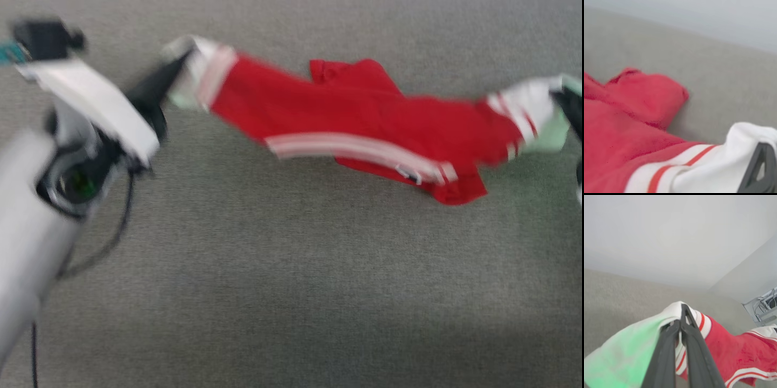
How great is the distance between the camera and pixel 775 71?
12.67 inches

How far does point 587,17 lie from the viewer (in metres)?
0.516

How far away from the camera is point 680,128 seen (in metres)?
0.297

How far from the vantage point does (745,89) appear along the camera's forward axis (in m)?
0.313

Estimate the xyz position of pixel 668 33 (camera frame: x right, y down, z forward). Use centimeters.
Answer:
(-1.6, -9.5, 43.1)

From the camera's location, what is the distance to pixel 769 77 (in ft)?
1.042

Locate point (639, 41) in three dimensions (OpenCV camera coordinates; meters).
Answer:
(-0.056, -0.080, 0.430)

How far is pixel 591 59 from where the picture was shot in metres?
0.421

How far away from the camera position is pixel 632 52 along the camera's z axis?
0.413 metres

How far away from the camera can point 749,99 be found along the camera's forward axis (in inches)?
11.80

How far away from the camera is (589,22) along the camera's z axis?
1.651 feet
